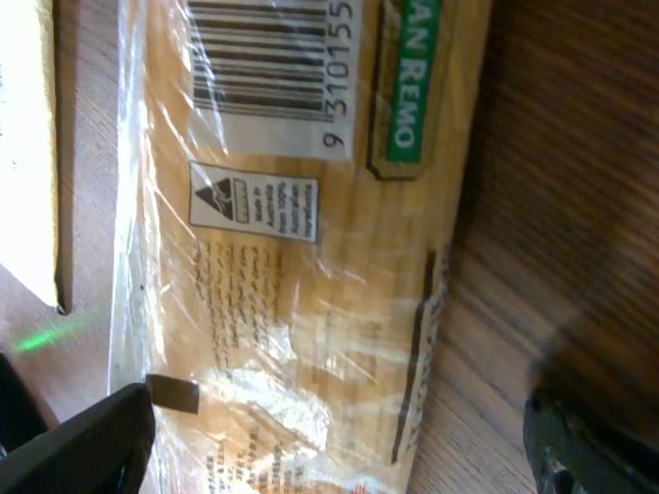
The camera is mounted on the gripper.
Question: what is distance between the surface at (106, 356) and the surface at (467, 271)
Answer: About 0.21 meters apart.

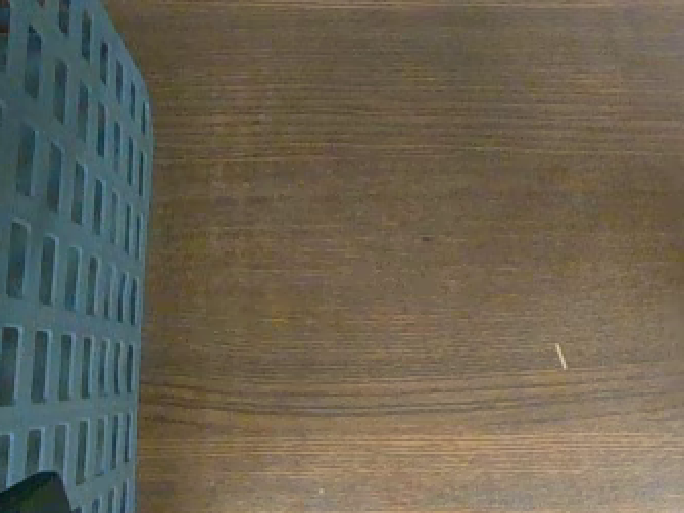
Question: what is distance between the surface at (501, 338) and the surface at (486, 174)
Answer: About 0.11 meters apart.

